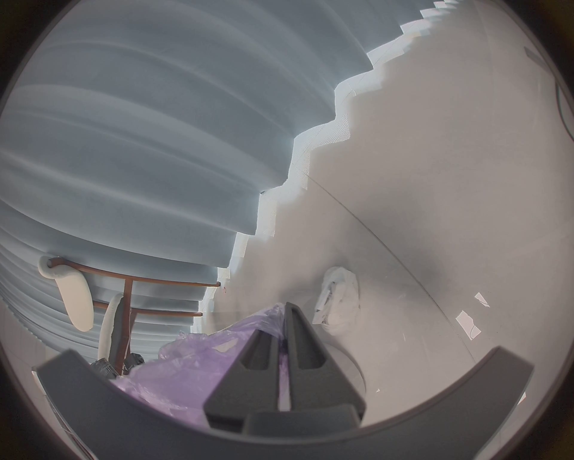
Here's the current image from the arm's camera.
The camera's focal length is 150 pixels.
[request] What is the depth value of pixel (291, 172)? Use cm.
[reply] 41.1 cm.
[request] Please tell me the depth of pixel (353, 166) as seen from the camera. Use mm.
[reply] 270 mm.
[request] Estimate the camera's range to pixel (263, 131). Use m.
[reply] 0.315 m.
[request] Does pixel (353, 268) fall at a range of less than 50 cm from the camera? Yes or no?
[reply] Yes.
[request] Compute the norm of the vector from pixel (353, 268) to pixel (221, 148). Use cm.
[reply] 35.0 cm.
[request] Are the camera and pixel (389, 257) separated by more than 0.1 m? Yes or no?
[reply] Yes.
